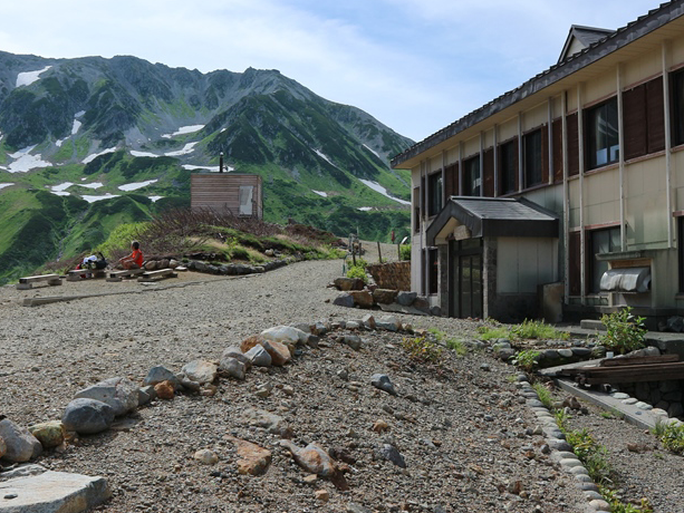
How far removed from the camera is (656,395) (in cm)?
1073

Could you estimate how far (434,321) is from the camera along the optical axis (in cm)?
1465

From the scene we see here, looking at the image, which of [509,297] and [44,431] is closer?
[44,431]

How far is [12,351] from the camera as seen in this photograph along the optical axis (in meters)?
8.69

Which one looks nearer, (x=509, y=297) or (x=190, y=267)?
(x=509, y=297)

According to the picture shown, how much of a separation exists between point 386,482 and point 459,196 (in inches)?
504

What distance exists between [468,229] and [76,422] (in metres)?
13.1

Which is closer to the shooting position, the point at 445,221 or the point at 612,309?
the point at 612,309

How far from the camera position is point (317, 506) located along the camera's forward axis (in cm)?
460

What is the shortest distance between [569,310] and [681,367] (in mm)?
5382

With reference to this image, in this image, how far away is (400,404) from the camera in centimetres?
754

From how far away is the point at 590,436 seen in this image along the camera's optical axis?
24.9ft

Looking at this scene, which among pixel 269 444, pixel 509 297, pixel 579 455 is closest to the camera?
pixel 269 444

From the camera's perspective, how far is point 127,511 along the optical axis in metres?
4.02

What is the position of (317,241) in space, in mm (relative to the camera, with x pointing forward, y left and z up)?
(43139, 1502, 958)

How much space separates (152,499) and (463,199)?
1407 centimetres

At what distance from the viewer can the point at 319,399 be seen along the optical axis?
6.78 metres

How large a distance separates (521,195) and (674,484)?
11949mm

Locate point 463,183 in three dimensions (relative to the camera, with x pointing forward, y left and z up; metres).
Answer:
(21.78, -3.93, 2.36)

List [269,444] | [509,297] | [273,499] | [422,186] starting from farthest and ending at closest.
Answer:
[422,186]
[509,297]
[269,444]
[273,499]

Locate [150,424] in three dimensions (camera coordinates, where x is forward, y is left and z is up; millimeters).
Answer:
(5366, 1465, -1286)

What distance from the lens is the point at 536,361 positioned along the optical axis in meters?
10.6

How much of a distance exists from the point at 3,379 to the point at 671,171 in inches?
459
